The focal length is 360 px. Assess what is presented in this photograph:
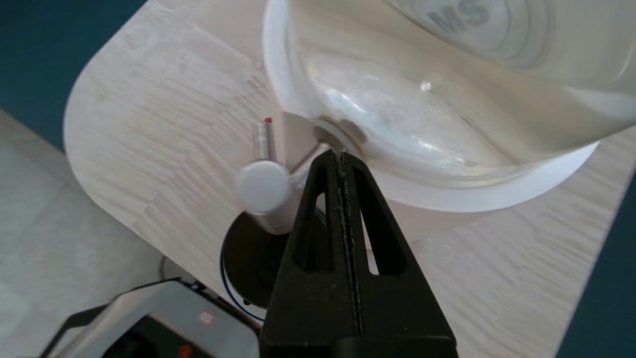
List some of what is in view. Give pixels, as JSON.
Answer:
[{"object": "cup", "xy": [251, 260]}]

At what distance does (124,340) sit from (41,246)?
1.973 feet

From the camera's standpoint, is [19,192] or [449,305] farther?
[19,192]

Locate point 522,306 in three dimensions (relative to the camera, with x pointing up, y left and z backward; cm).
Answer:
(-14.1, -22.5, -40.3)

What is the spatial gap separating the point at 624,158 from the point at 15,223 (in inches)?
64.60

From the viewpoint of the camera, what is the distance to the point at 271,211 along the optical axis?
14.4 centimetres

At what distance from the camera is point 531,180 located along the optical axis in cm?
18.9

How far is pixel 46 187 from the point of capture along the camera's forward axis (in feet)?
4.084

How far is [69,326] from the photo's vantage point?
35.04 inches

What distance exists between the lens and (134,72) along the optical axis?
47.7 cm

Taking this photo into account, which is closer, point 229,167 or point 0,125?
point 229,167

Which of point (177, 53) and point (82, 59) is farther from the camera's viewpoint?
point (82, 59)

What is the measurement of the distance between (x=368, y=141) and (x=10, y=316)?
1495 mm

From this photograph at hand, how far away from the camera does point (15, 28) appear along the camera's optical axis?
2.556 ft

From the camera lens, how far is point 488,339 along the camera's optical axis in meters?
0.391

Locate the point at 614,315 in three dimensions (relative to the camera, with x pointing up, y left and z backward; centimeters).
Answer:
(-15.2, -33.0, -40.8)

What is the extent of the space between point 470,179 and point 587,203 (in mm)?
352

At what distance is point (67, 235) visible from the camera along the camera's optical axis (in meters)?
1.204
